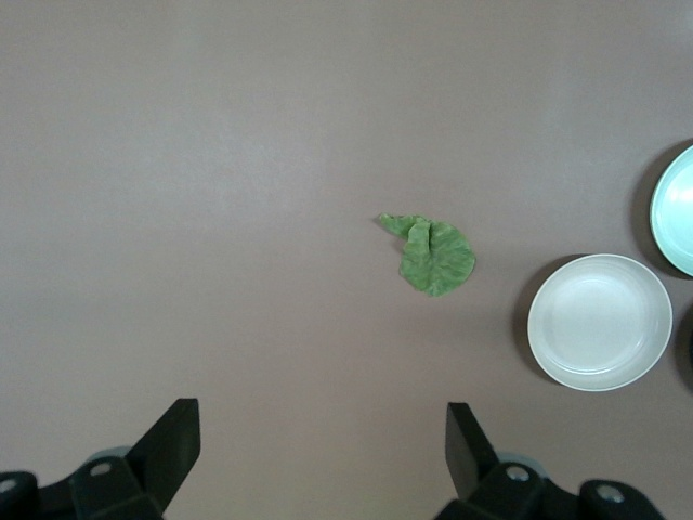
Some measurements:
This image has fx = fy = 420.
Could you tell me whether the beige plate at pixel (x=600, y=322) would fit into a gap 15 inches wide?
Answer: Yes
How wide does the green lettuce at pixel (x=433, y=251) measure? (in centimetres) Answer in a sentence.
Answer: Width-wise, the green lettuce at pixel (x=433, y=251) comes in at 9.3 centimetres.
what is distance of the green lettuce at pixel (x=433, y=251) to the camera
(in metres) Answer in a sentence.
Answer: The z-distance from the camera to the green lettuce at pixel (x=433, y=251) is 0.598 metres.
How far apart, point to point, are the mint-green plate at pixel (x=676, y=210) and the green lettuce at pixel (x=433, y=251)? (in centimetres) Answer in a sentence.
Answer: Taking depth into account, the mint-green plate at pixel (x=676, y=210) and the green lettuce at pixel (x=433, y=251) are 33.8 centimetres apart.
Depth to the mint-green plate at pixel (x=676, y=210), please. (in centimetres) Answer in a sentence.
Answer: From the lens, the mint-green plate at pixel (x=676, y=210) is about 57.5 centimetres away.
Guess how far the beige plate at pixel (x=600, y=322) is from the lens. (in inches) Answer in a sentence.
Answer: From the viewpoint of this photo, the beige plate at pixel (x=600, y=322) is 23.6 inches away.
